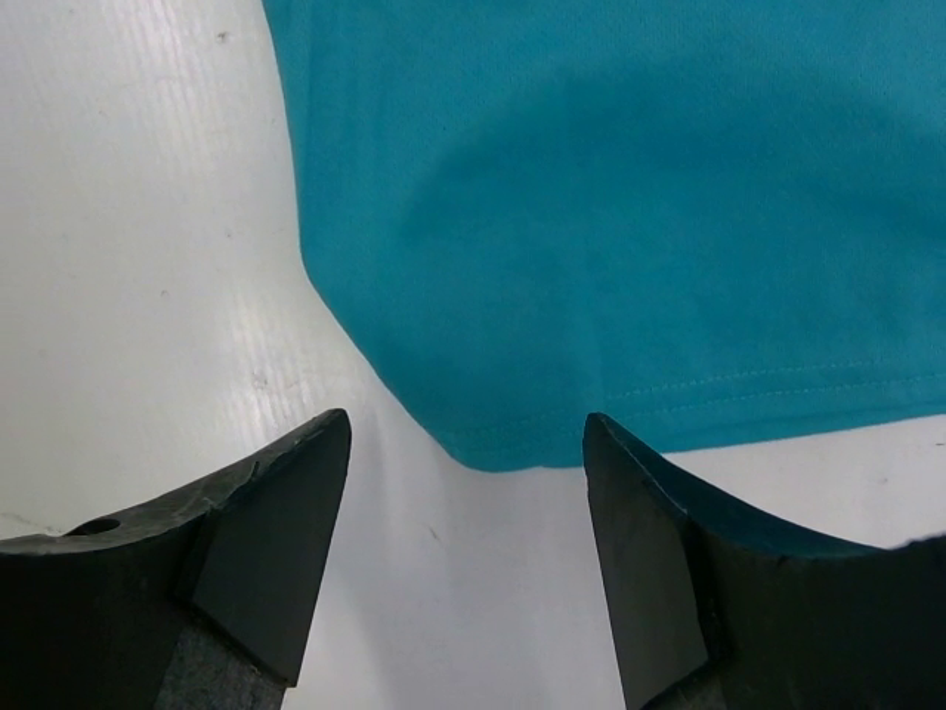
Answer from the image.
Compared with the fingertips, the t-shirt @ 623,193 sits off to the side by 5 cm right.
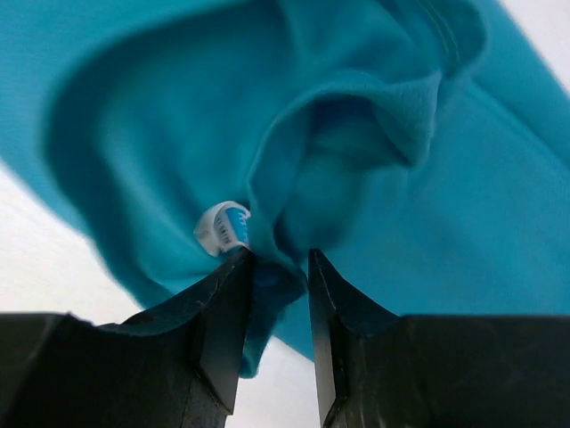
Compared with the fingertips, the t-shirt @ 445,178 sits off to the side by 7 cm right.
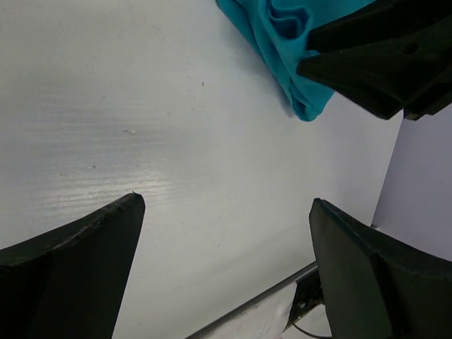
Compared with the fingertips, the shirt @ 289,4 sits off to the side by 5 cm right.
